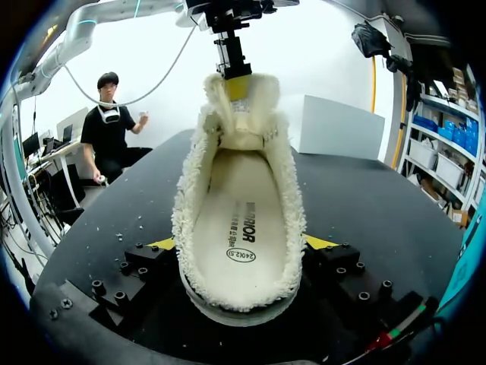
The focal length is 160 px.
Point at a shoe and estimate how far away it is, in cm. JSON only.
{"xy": [248, 255], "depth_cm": 8.8}
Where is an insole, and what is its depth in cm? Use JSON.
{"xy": [240, 241], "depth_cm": 9.9}
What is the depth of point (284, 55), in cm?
108.3
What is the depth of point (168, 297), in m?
0.08
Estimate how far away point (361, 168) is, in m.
0.30
